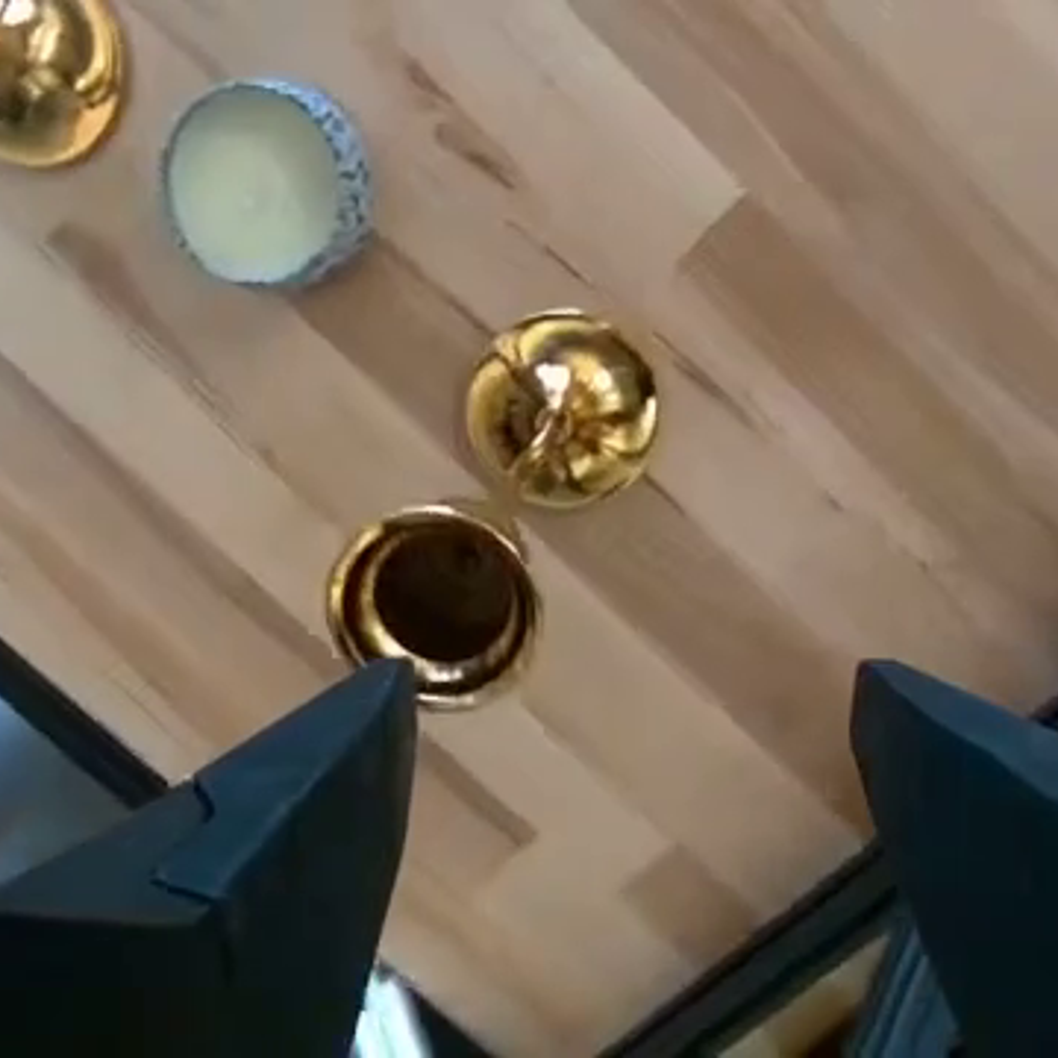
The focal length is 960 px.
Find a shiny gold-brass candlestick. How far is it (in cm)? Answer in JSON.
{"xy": [24, 54], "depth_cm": 30.6}
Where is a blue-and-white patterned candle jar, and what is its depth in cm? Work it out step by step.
Position in the image: (265, 174)
Opposite edges: (267, 80), (267, 286)
Apparent size = 286 - 80 = 206 px
Physical size ≈ 5.9 cm
Depth = focal length · physical size / apparent size = 960 · 5.9 / 206 = 27.5 cm
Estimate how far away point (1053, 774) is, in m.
0.076
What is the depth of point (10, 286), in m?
0.340
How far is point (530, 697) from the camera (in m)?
0.361
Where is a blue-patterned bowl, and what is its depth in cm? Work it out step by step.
Position in the image: (312, 101)
Opposite edges: (265, 80), (265, 286)
Apparent size = 286 - 80 = 206 px
Physical size ≈ 5.9 cm
Depth = focal length · physical size / apparent size = 960 · 5.9 / 206 = 27.5 cm
